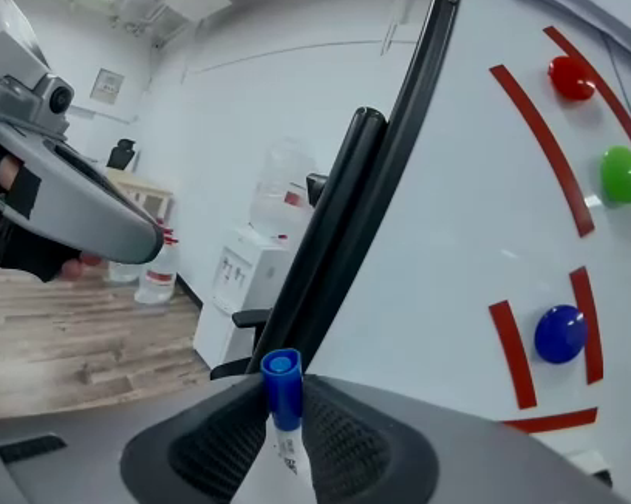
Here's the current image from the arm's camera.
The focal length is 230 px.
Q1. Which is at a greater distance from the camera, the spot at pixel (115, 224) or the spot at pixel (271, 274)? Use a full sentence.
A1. Given the spot at pixel (115, 224) and the spot at pixel (271, 274), the farther one from the lens is the spot at pixel (271, 274).

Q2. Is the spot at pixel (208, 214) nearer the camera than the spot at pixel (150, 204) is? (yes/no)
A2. yes

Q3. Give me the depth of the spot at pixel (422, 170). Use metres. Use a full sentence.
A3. The distance from the camera to the spot at pixel (422, 170) is 0.125 m.

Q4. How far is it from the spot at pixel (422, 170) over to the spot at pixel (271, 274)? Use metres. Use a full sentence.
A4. distance from the spot at pixel (422, 170) to the spot at pixel (271, 274) is roughly 1.104 m

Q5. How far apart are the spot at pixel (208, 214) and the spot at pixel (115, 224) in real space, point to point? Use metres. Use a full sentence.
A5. The vector from the spot at pixel (208, 214) to the spot at pixel (115, 224) has a length of 1.858 m.

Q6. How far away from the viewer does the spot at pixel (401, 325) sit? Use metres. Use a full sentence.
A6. The distance between the lens and the spot at pixel (401, 325) is 0.128 m.

